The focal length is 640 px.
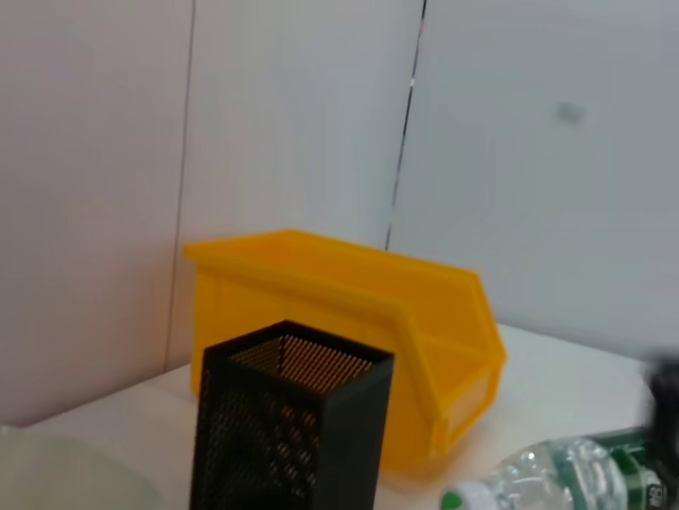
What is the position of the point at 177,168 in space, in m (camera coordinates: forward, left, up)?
(0.512, 0.122, 0.071)

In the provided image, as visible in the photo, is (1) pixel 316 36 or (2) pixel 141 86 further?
(1) pixel 316 36

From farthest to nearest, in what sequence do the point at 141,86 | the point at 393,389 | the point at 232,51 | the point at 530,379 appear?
the point at 530,379 > the point at 232,51 > the point at 141,86 > the point at 393,389

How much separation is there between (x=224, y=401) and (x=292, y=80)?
38.9cm

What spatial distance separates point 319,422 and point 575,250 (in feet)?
1.865

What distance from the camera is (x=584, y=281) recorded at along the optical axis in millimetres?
764

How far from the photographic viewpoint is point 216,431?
1.017ft

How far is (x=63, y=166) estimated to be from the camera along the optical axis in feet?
1.391

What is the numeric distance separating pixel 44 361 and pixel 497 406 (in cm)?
35.9

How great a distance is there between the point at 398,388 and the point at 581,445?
110 mm

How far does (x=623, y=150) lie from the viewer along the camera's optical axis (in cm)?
72.4

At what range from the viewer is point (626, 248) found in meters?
0.737

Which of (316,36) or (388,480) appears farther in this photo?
(316,36)

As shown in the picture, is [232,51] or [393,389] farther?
[232,51]

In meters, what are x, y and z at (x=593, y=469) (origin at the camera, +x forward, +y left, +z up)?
(0.365, -0.146, -0.118)

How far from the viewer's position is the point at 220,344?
1.039 ft

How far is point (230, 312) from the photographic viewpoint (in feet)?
1.531

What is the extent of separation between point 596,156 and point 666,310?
189mm

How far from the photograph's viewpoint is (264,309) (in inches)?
17.69

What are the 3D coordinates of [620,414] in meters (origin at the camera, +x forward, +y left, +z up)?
(0.570, -0.251, -0.137)

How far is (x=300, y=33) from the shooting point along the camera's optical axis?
1.999ft

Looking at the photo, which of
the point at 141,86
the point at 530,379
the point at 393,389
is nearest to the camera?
the point at 393,389

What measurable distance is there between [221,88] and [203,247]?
0.143 m
